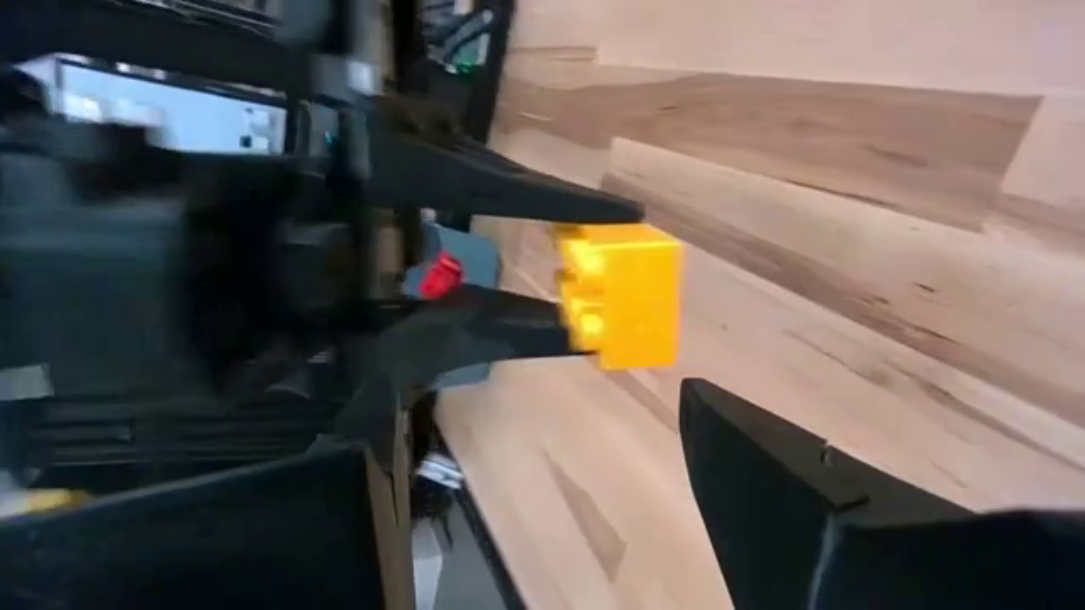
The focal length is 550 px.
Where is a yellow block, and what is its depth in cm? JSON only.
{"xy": [619, 277], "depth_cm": 13.7}
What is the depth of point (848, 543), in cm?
5.8
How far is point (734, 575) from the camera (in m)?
0.09
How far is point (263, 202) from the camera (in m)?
0.16
